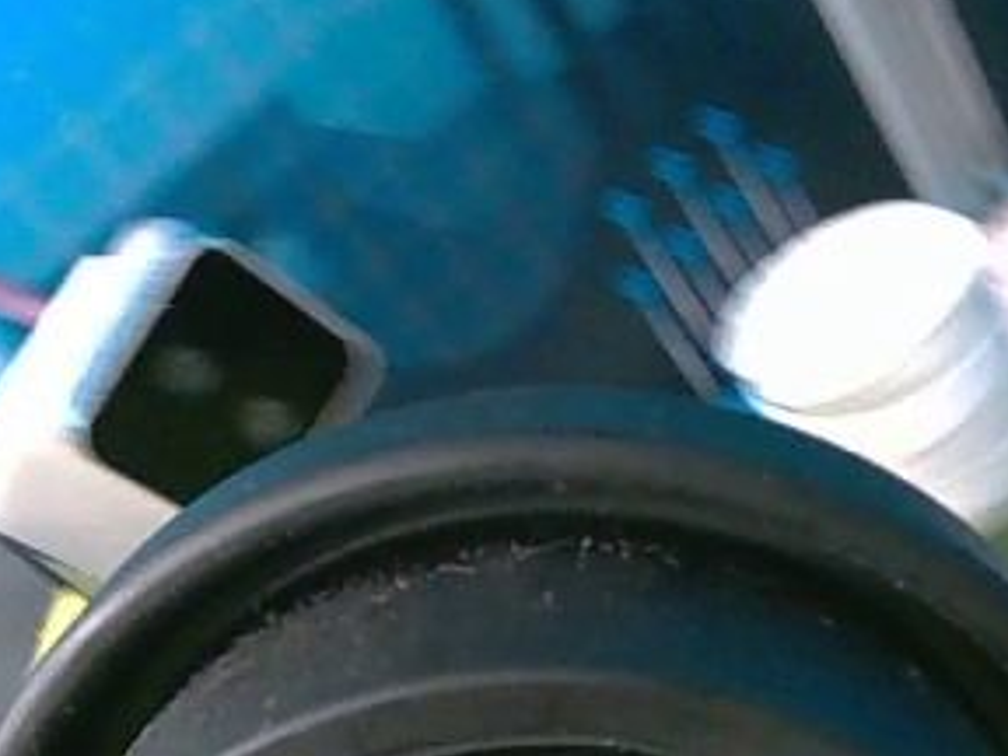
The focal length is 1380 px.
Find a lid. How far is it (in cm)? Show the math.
Position in the image: (855, 292)
Edges: (743, 380), (959, 218)
Size in pixels = √((959 - 743)² + (380 - 218)²) = 270 px
Actual size ≈ 8.8 cm
Depth = focal length · actual size / size in pixels = 1380 · 8.8 / 270 = 45.0 cm
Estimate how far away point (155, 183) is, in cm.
65.0
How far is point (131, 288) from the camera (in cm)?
22.6
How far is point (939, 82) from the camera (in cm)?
79.7
